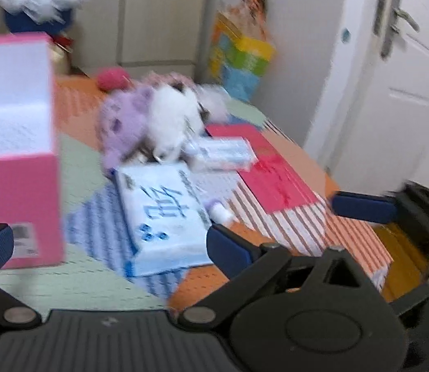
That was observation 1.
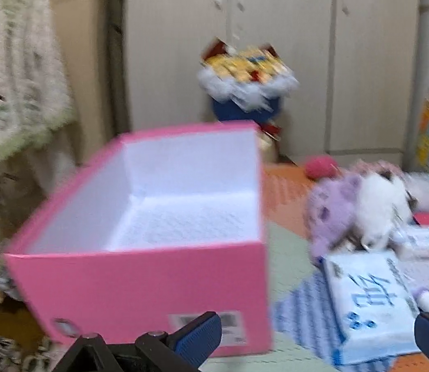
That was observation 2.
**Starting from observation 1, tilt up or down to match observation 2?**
Up.

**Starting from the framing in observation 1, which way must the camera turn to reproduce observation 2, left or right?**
Left.

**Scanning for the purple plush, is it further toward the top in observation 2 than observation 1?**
No.

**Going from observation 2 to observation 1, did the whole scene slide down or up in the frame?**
Up.

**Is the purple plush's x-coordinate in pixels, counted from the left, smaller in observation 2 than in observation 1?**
No.

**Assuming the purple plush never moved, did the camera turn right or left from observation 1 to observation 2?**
Left.

